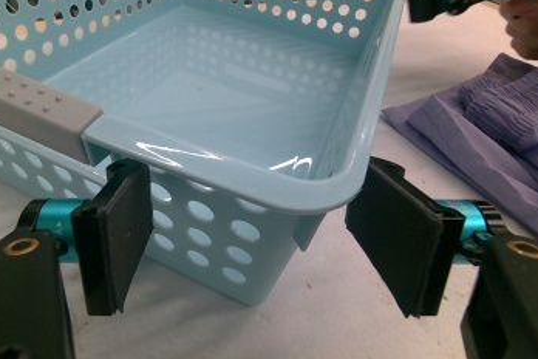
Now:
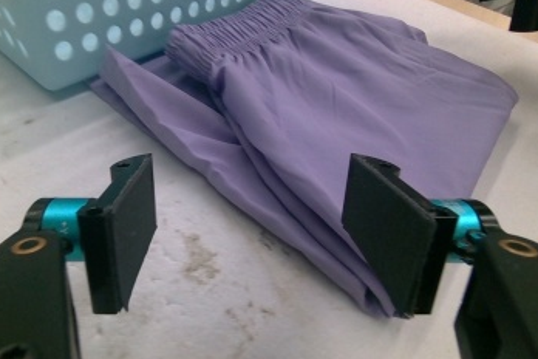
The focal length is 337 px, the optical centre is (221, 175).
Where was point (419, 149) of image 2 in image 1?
out of view
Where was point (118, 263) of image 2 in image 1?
on the gripper
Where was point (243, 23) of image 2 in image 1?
[533, 93]
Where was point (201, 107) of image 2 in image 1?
[515, 161]
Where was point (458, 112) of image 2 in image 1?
out of view
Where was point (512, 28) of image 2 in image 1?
out of view
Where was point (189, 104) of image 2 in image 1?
[506, 156]
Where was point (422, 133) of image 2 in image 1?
out of view
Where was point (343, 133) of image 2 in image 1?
out of view
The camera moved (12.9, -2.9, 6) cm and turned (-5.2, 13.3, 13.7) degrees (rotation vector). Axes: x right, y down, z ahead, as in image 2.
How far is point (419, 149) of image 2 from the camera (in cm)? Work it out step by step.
Match in image 1: out of view, so can't triangulate
Estimated depth ≈ 18.8 cm
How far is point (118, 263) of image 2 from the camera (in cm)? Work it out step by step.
Match in image 1: it moves with the camera, so can't triangulate
Estimated depth ≈ 7.5 cm
